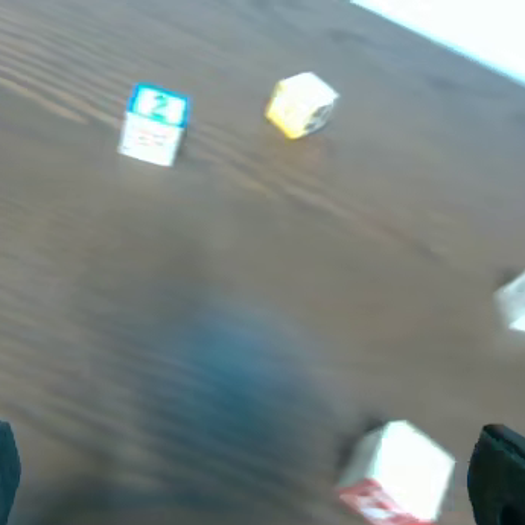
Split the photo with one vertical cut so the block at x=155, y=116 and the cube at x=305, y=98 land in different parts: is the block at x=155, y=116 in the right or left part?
Left.
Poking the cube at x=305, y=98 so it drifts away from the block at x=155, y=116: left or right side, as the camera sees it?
Left.
